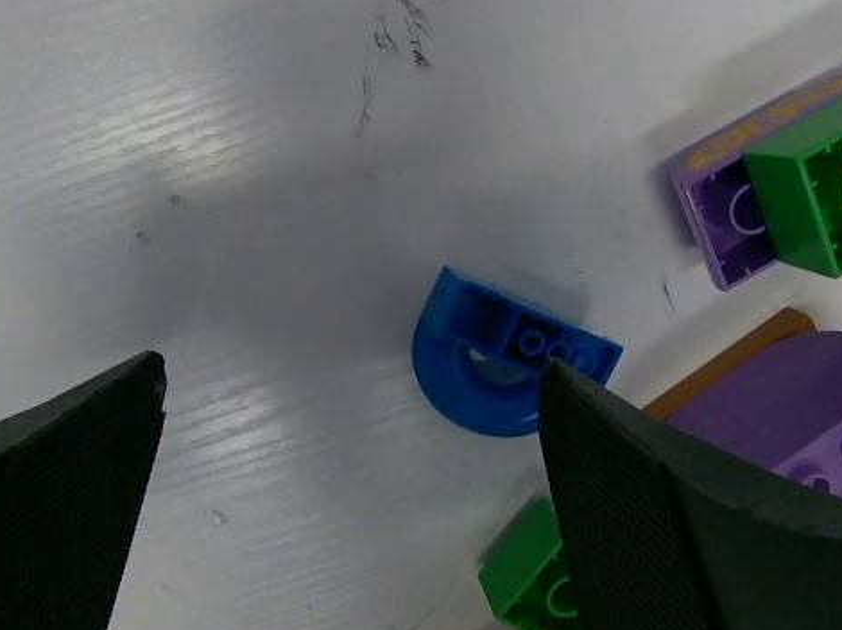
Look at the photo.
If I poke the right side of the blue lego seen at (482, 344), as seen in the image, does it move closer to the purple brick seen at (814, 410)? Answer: no
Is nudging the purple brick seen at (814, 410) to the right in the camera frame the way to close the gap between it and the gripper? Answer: no
